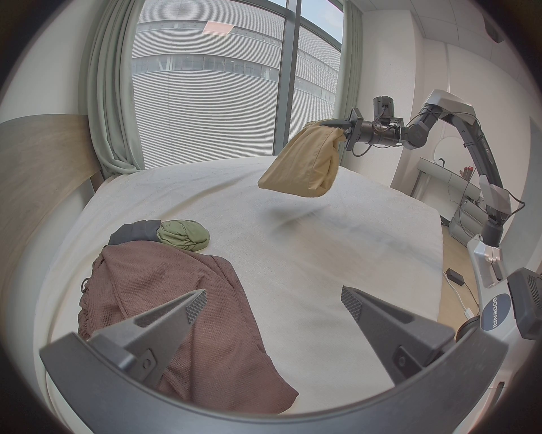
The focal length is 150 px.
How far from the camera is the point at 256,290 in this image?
0.25m

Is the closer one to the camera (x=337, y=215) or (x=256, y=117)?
(x=337, y=215)

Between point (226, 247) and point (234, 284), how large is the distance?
0.10 meters

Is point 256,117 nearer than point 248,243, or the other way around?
point 248,243

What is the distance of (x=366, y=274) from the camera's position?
29.4 cm

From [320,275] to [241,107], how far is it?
1433 millimetres

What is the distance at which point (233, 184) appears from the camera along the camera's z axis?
2.111ft

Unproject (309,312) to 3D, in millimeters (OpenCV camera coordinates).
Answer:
(67, 165, 222)

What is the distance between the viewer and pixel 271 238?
377 mm

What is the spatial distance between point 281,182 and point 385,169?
198.7 centimetres

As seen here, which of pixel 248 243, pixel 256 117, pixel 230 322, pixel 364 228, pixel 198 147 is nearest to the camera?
pixel 230 322

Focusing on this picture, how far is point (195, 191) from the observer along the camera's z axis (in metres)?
0.55

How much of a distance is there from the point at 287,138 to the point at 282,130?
0.10 m

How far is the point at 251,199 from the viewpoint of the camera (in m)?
0.53

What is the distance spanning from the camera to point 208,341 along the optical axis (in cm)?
14.9

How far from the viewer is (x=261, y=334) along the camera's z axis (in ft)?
0.62

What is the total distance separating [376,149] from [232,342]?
2.27 m

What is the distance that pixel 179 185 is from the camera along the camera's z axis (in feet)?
1.96

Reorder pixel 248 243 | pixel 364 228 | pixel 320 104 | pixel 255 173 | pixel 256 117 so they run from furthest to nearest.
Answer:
pixel 320 104 → pixel 256 117 → pixel 255 173 → pixel 364 228 → pixel 248 243

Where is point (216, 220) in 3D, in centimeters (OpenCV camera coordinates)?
(-16.0, 0.8, 41.4)

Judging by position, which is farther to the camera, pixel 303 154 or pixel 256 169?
pixel 256 169

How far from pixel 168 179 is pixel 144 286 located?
0.68 metres

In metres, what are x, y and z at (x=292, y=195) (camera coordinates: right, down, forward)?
(0.090, -0.089, 0.598)
